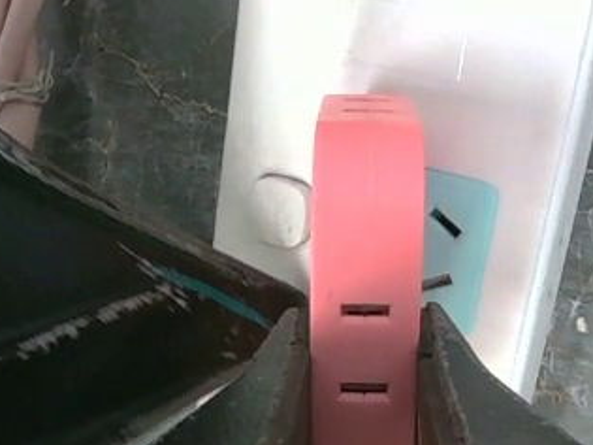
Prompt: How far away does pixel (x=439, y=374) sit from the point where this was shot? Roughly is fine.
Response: 10 centimetres

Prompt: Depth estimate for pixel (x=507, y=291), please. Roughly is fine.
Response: 16 centimetres

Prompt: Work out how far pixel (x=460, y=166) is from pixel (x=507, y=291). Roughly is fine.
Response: 3 centimetres

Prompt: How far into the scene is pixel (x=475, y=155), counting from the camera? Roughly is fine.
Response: 16 centimetres

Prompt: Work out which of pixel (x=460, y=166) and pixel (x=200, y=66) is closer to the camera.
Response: pixel (x=460, y=166)

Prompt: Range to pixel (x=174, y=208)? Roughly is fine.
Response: 24 centimetres

